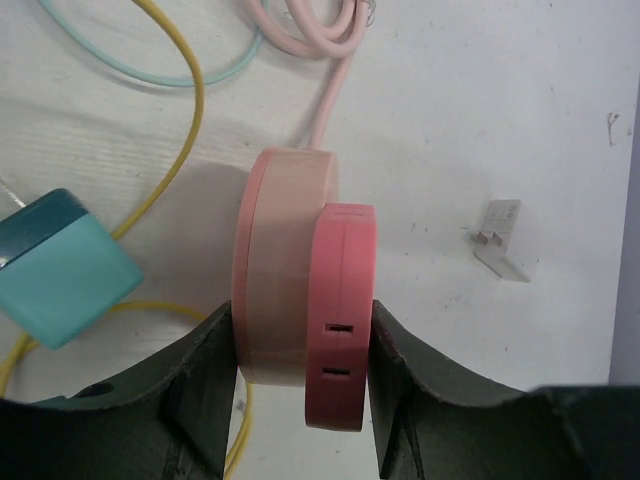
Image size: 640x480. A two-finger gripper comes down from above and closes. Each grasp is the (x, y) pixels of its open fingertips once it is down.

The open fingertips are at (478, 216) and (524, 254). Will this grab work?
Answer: Yes

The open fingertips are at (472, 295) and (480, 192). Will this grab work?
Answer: No

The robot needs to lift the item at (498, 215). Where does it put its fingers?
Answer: [[500, 288], [507, 193]]

